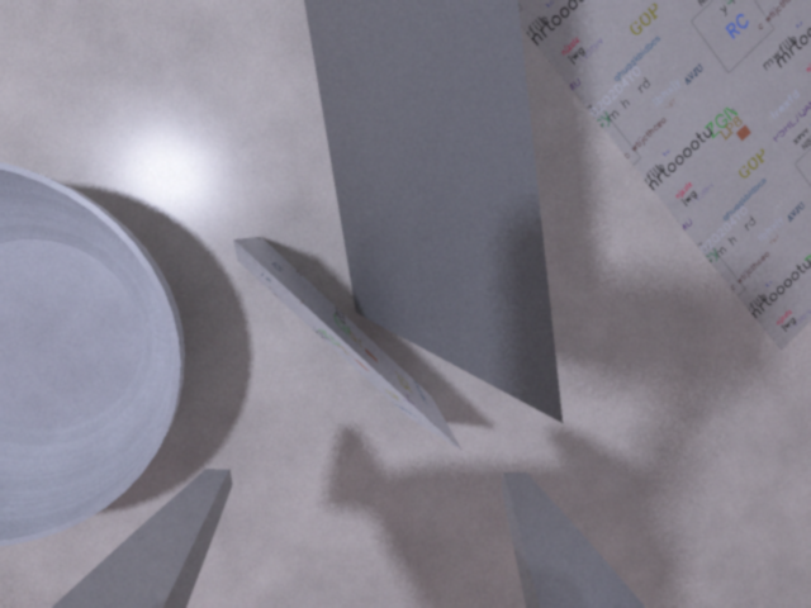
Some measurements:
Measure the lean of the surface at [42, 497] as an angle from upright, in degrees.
28
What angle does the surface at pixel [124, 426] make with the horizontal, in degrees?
47
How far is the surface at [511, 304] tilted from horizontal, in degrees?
79
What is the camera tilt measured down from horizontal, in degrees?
79
